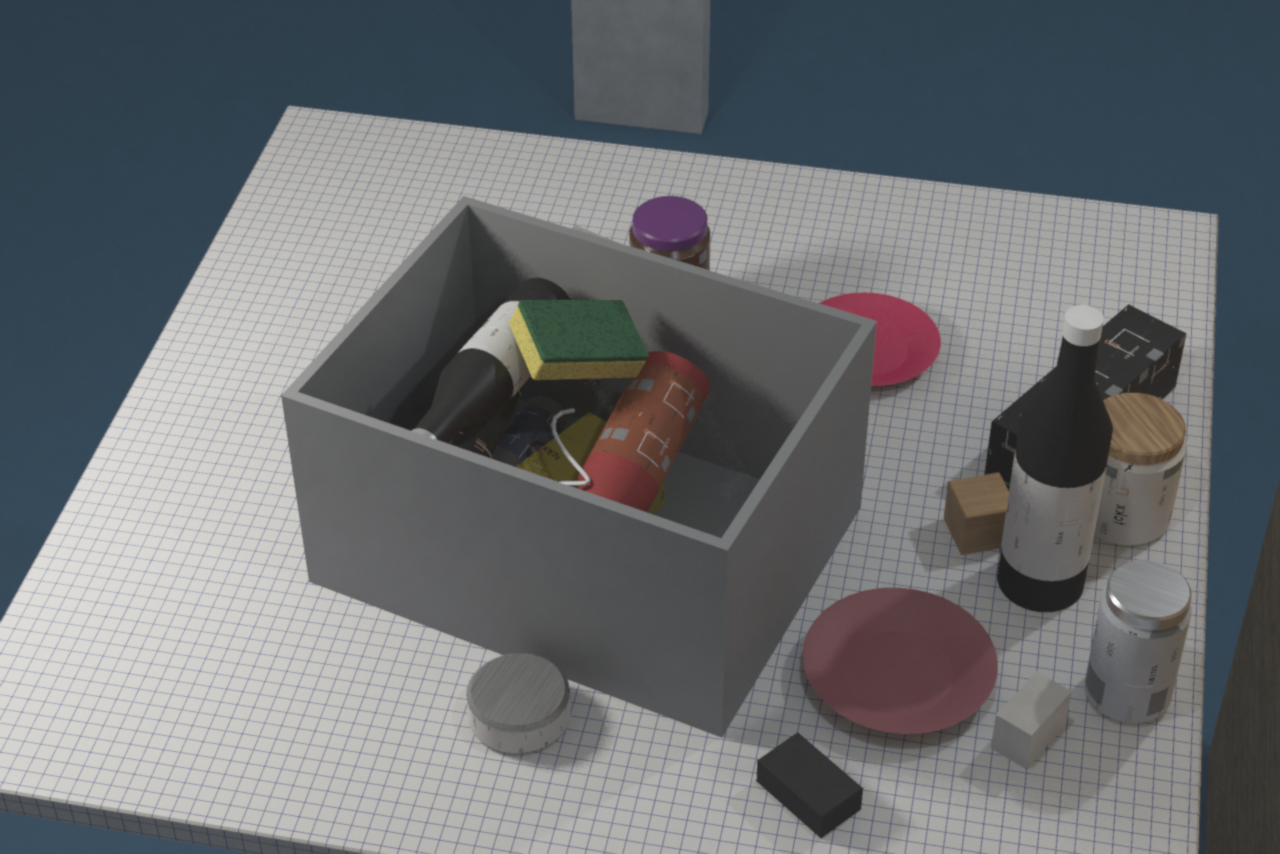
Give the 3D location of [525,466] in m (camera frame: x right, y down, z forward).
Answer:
(-0.101, 0.035, 2.015)

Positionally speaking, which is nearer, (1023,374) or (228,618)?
(228,618)

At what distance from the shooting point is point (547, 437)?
6.847ft

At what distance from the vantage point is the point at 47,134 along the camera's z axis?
3.992 meters

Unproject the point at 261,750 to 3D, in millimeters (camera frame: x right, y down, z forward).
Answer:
(-310, 265, 1862)

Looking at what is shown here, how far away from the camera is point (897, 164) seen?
3915 mm

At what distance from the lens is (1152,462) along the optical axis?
6.426ft

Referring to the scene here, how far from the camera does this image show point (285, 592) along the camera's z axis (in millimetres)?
1992

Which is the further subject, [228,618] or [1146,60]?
[1146,60]

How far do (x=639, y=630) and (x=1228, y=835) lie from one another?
43.62 inches

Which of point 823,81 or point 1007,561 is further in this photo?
point 823,81

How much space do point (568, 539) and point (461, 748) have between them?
206 millimetres

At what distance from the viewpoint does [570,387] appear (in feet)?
6.987

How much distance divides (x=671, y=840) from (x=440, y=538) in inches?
12.27

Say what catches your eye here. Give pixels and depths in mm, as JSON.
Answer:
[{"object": "block", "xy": [1030, 719], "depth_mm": 1827}, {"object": "jar", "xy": [1138, 641], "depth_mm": 1806}]

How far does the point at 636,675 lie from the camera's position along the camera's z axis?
1.869 meters

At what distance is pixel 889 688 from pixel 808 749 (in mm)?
115

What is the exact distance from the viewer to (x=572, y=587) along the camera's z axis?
183.5cm
